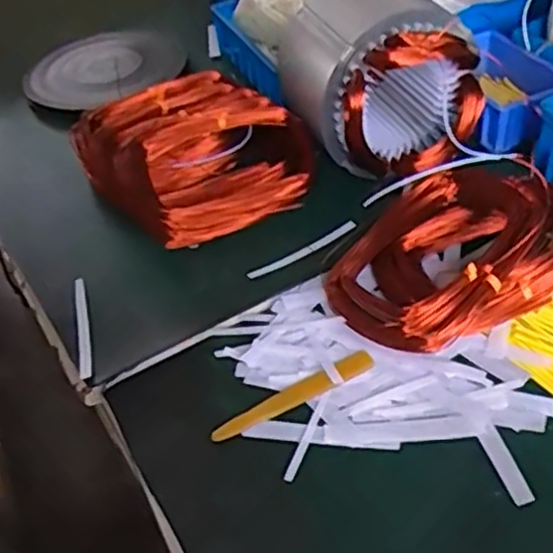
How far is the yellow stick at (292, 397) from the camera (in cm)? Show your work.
Edges: (210, 440), (371, 357)
True size ≈ 13.1 cm
Size in pixels = sqrt((371 - 210)^2 + (440 - 357)^2) = 181 px
Focal length ≈ 710 px
Depth = focal length * true size / size in pixels = 710 * 13.1 / 181 = 51.4 cm
